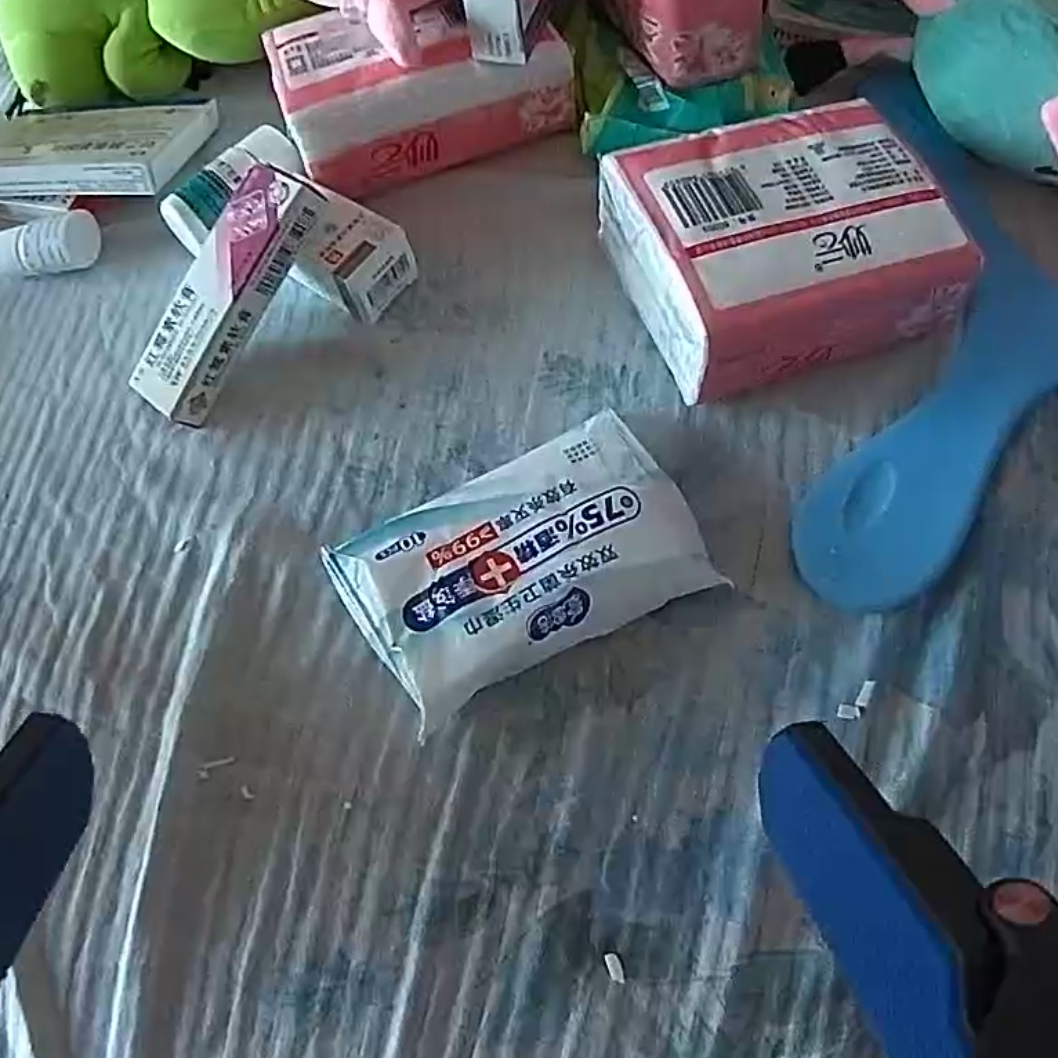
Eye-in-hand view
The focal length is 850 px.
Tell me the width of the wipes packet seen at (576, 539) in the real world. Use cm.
6.2 centimetres
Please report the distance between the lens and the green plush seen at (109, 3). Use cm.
36.1 centimetres
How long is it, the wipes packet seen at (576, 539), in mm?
109 millimetres
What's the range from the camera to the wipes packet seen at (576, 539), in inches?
10.0 inches
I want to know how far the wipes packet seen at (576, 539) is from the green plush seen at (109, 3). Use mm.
349 millimetres
